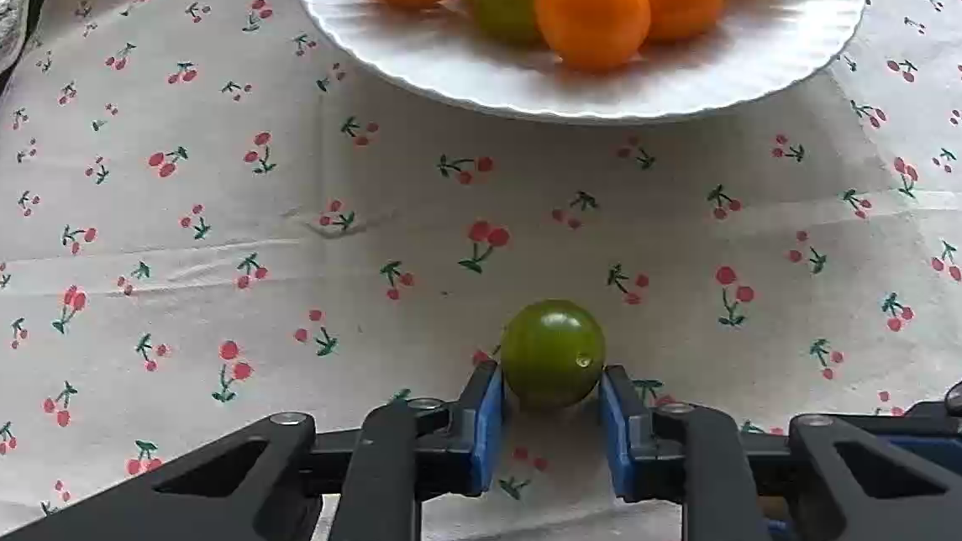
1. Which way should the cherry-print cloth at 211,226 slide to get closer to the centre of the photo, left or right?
right
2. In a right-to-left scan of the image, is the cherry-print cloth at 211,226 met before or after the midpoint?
after
